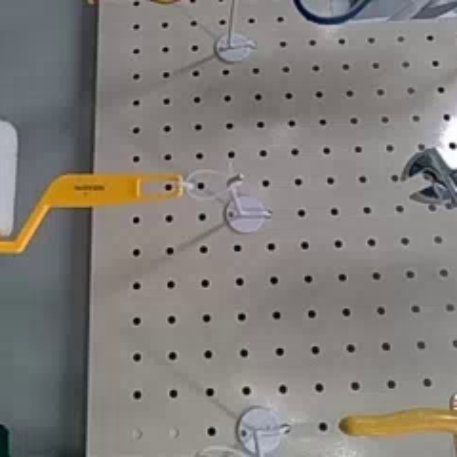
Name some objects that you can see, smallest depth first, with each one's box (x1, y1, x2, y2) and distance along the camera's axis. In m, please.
1. white pegboard hook: [236, 407, 291, 457]; 0.315 m
2. white pegboard hook: [225, 162, 272, 234]; 0.358 m
3. white pegboard hook: [215, 0, 257, 63]; 0.401 m

